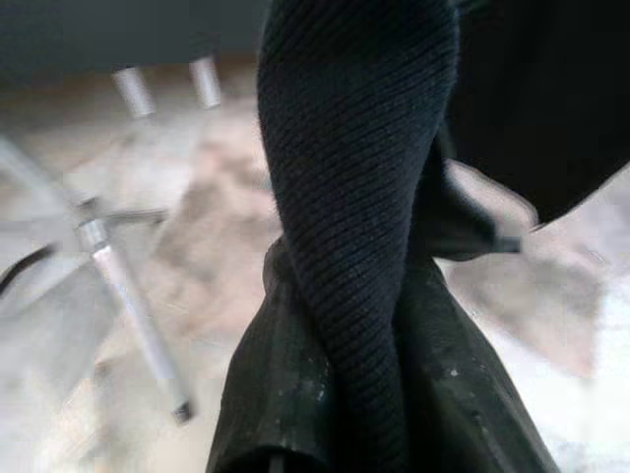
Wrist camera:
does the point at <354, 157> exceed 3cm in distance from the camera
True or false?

true

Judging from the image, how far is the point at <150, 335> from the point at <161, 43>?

63.6cm

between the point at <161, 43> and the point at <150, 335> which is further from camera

the point at <161, 43>

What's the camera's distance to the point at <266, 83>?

6.1cm

